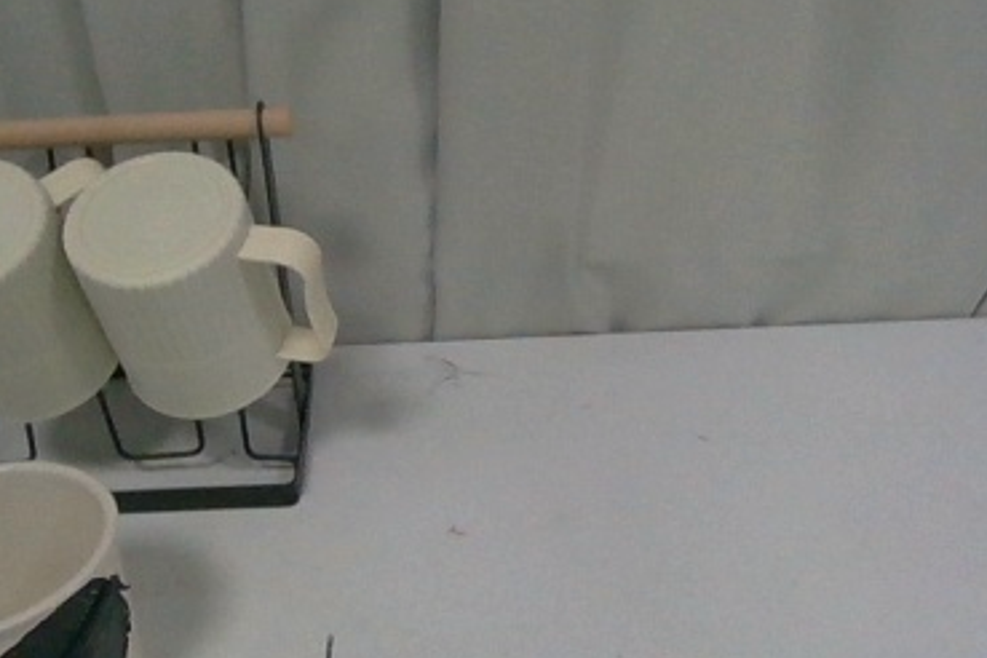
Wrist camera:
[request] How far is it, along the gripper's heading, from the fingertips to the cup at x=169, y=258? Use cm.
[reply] 30.1 centimetres.
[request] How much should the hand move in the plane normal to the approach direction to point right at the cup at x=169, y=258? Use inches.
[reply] 4.5 inches left, 4.3 inches down.
